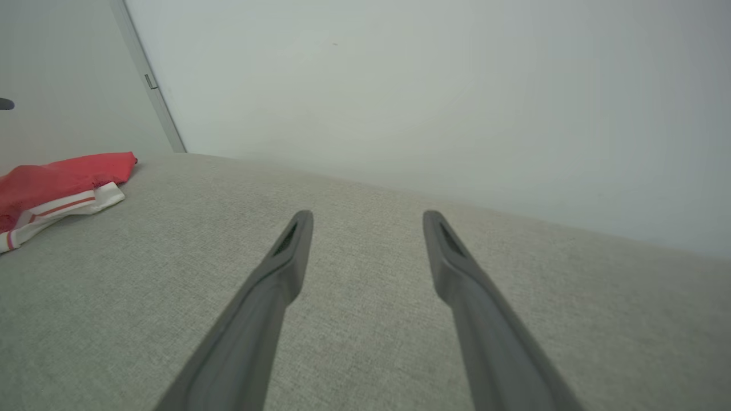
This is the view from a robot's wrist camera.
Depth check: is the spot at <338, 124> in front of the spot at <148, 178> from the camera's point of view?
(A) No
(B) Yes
A
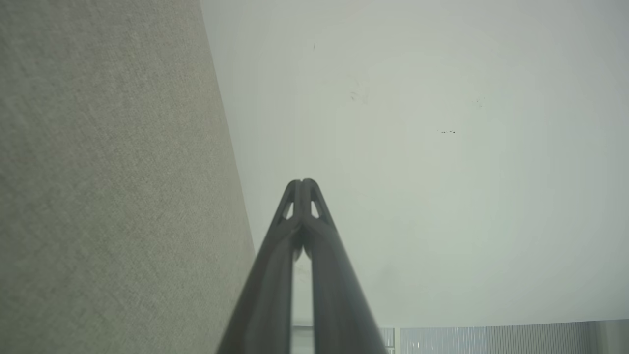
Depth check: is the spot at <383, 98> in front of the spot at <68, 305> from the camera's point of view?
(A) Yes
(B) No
B
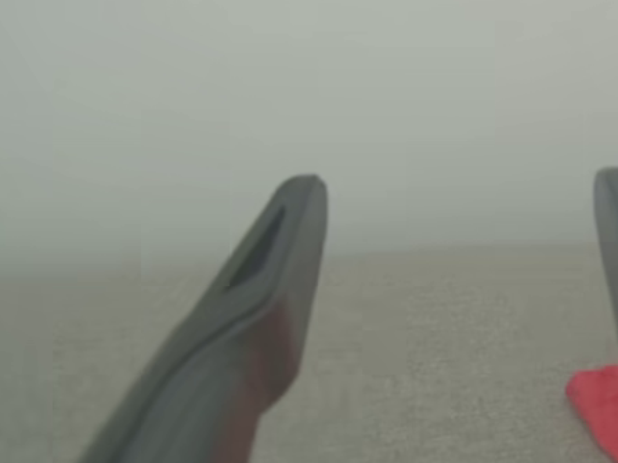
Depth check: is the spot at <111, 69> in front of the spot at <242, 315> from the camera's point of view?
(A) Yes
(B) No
B
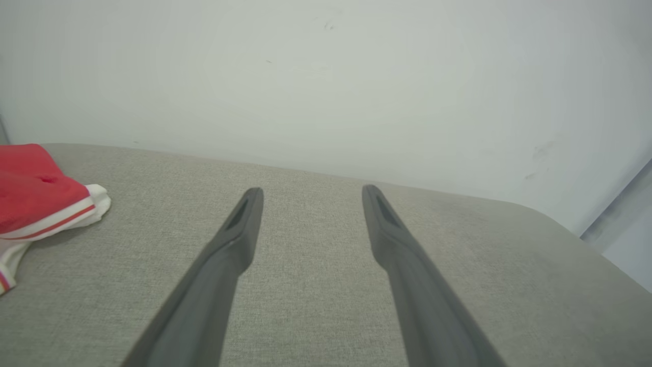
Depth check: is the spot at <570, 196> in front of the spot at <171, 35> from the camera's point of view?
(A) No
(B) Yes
A
